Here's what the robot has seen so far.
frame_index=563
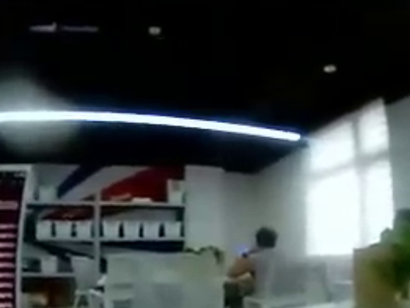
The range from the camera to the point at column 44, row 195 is 4.96 m.
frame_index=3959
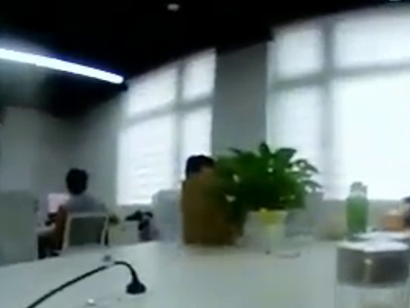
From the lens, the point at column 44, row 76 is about 4.55 m away.
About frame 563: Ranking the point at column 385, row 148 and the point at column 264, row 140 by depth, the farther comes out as the point at column 264, row 140.
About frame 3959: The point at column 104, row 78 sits 4.08 m from the camera.
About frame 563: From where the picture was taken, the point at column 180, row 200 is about 5.33 m away.
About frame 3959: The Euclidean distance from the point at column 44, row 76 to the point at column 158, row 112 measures 2.08 m.
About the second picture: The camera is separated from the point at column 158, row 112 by 4.18 m.
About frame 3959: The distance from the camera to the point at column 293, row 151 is 1.14 m.
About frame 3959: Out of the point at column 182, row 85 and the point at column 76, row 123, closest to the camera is the point at column 182, row 85.
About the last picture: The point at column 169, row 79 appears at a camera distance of 4.15 m.
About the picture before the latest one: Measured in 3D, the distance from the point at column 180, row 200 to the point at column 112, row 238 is 1.26 m.
